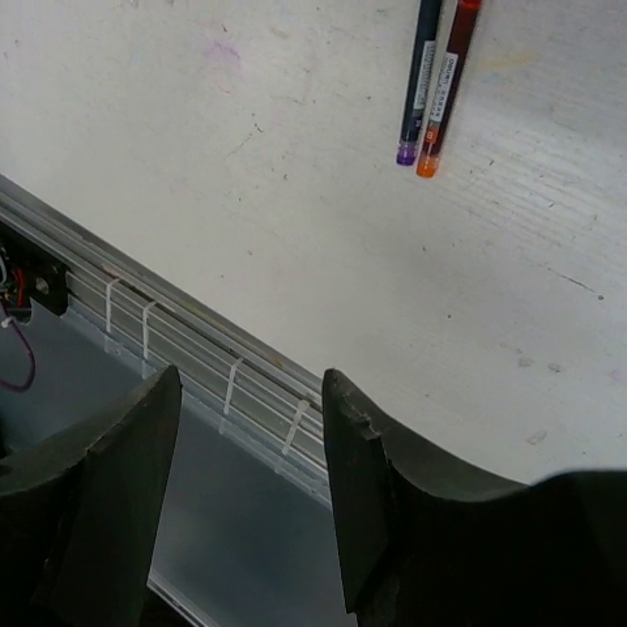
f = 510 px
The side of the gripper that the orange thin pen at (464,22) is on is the right.
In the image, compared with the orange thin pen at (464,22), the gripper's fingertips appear lower.
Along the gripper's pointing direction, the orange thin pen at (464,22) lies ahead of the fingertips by 15.9cm.
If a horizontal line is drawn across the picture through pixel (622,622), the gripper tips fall above it.
